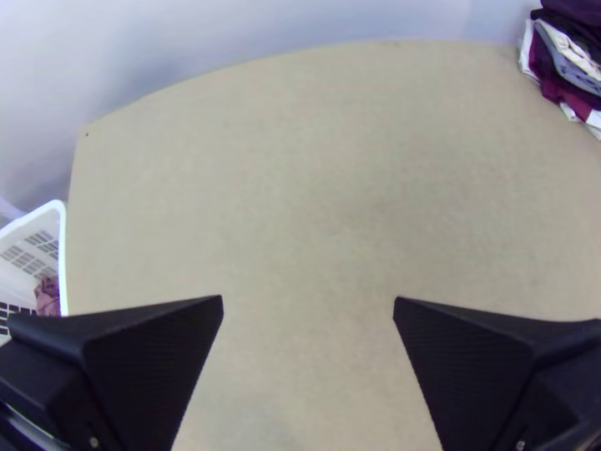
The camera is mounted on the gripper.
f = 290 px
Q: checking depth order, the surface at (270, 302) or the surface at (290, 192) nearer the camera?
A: The surface at (270, 302)
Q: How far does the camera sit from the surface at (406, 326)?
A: Approximately 10 cm
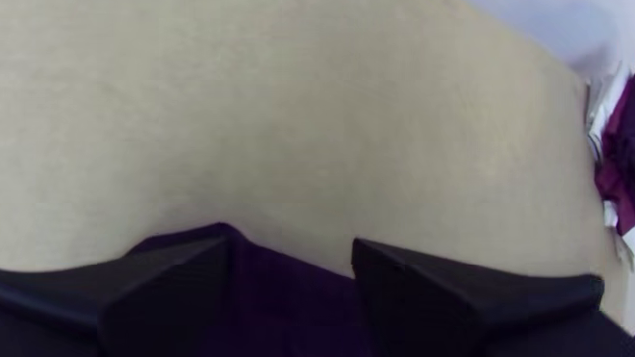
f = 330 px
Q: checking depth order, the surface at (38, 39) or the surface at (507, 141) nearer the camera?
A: The surface at (38, 39)
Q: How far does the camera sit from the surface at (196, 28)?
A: Approximately 16 cm
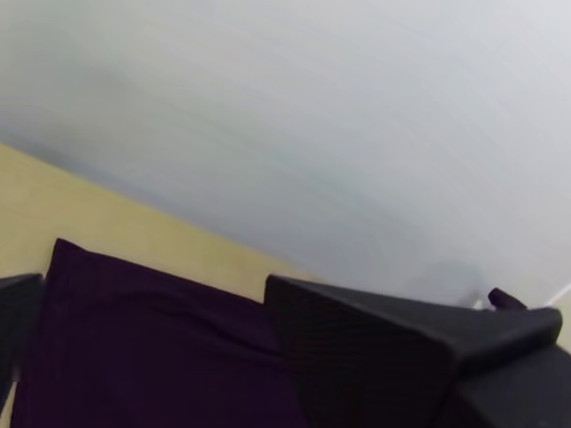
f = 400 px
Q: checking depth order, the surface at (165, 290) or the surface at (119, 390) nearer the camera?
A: The surface at (119, 390)
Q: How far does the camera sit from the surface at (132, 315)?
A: Approximately 42 cm
